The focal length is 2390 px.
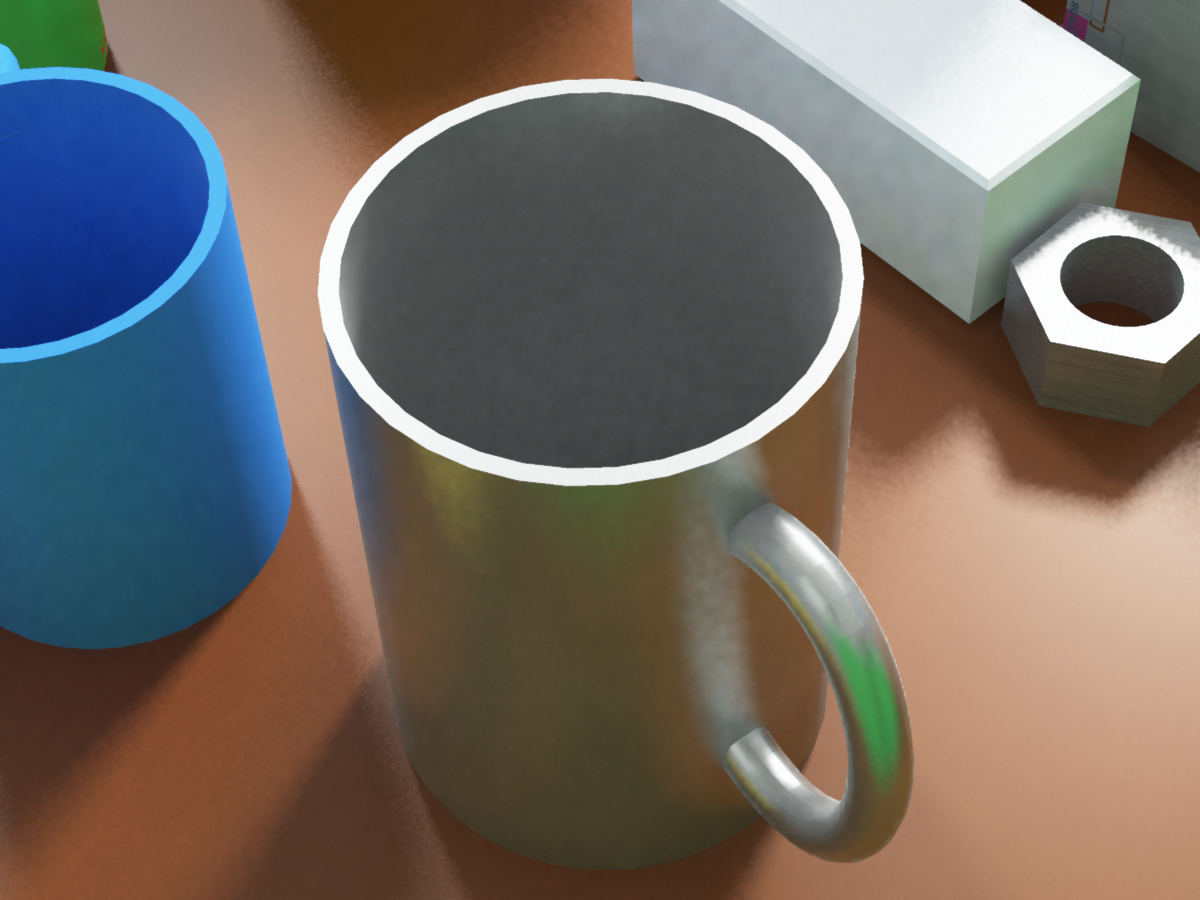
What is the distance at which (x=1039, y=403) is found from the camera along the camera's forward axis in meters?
0.483

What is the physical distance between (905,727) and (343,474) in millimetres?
165

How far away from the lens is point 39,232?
1.501ft

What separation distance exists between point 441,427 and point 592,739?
0.070 m

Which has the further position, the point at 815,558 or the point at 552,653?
the point at 552,653

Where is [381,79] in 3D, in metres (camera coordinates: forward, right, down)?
(0.548, -0.050, -0.085)

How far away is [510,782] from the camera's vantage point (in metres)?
0.405

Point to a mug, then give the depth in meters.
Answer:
[629,586], 0.353 meters

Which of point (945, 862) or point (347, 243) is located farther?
point (945, 862)

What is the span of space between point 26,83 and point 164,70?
0.125m

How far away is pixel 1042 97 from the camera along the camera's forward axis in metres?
0.478

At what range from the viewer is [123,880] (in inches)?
16.70

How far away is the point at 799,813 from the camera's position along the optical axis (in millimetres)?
391

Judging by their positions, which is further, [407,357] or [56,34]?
[56,34]

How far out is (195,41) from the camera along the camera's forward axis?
557 millimetres

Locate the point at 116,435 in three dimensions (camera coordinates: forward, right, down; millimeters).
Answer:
(408, -83, -2)

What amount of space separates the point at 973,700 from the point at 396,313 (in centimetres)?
13.2

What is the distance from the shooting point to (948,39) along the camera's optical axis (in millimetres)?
489
